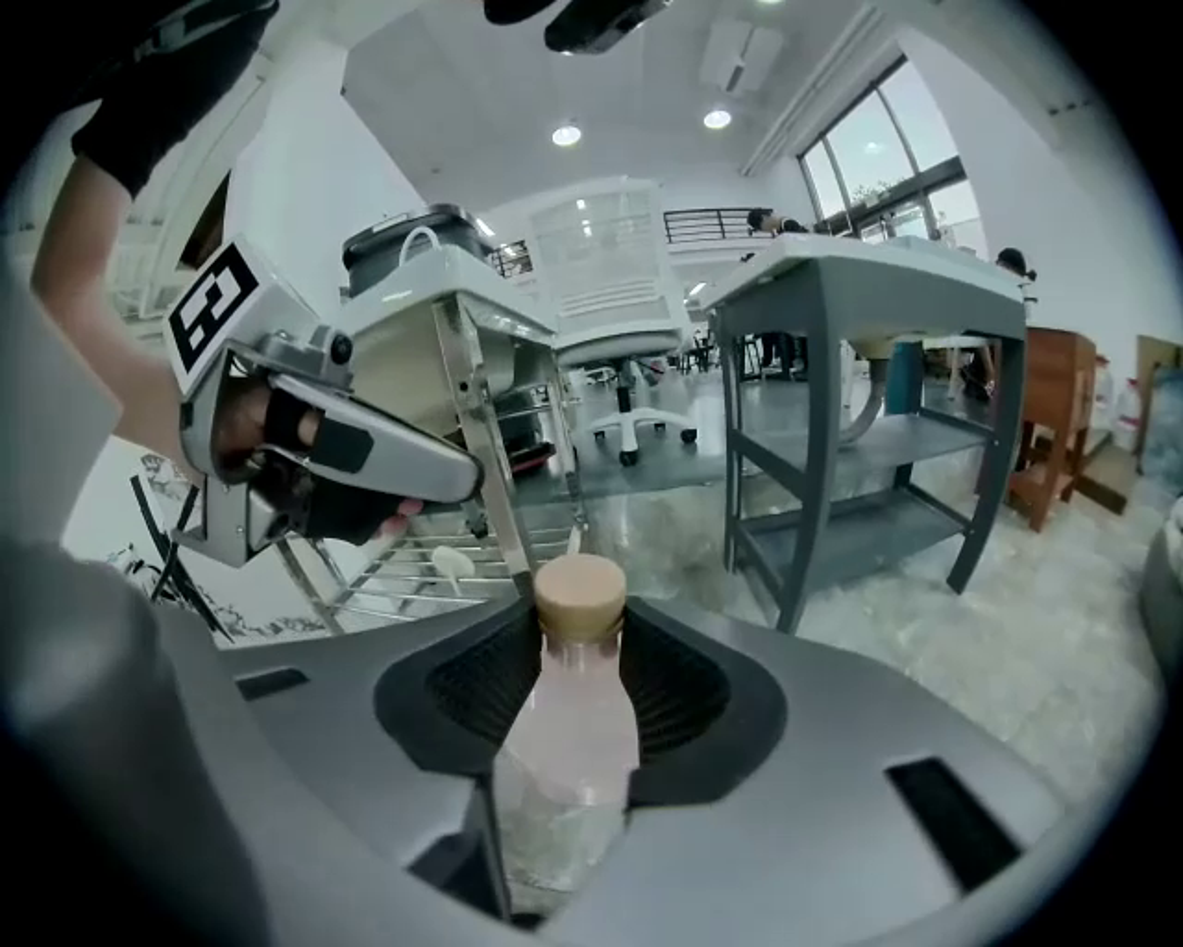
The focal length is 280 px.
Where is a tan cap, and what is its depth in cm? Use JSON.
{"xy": [577, 594], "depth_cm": 9.7}
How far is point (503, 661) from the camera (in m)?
0.083
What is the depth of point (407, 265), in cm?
21.6
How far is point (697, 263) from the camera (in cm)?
489.2
